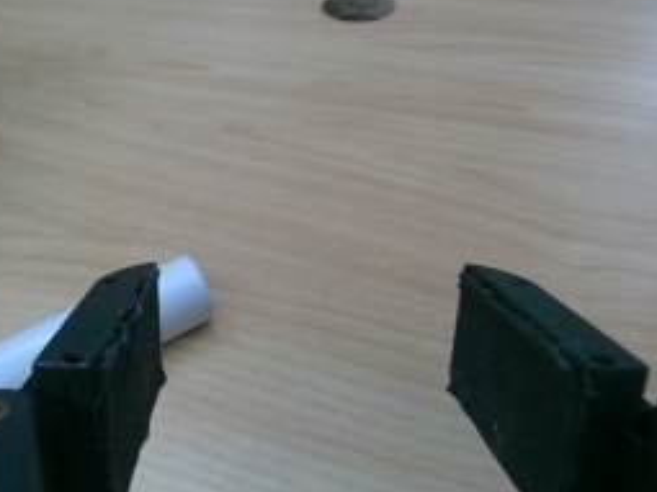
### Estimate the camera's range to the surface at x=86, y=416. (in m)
0.065 m

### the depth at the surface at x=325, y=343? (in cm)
19.9 cm

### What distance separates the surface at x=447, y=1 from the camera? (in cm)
39.5 cm

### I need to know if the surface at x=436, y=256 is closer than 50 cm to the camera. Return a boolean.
true

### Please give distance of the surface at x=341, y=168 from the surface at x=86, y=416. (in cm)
21.3 cm

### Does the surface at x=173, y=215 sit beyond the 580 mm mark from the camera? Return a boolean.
false

